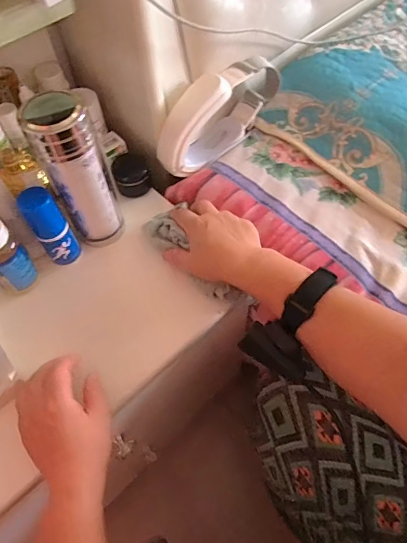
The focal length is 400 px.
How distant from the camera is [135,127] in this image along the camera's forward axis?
1.858 feet

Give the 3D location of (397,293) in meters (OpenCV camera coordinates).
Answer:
(0.219, 0.024, 0.447)

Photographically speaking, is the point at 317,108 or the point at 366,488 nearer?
the point at 366,488

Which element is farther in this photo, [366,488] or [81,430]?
[366,488]

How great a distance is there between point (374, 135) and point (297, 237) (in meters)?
0.186

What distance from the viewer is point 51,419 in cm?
34.8

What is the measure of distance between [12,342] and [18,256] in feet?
0.341

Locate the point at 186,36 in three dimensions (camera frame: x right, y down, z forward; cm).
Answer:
(-2.0, -28.3, 47.8)

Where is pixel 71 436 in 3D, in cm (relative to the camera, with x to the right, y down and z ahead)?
(-11.5, 14.3, 34.4)

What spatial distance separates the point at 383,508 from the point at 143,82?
55.6 cm

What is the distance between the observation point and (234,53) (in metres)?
0.518

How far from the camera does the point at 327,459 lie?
45.1 centimetres

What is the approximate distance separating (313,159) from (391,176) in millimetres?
101

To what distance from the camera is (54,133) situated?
37.2 cm

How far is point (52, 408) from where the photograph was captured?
13.81 inches

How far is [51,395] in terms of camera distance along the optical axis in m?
0.358

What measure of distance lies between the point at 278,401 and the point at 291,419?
24 millimetres

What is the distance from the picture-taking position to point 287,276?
0.394 meters

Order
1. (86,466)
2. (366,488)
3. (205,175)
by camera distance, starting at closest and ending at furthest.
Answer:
(86,466) → (366,488) → (205,175)

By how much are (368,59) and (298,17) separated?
0.119m

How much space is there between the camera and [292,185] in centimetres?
51.2

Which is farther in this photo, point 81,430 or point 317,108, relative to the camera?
point 317,108

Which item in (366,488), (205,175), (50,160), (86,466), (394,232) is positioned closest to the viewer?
(86,466)
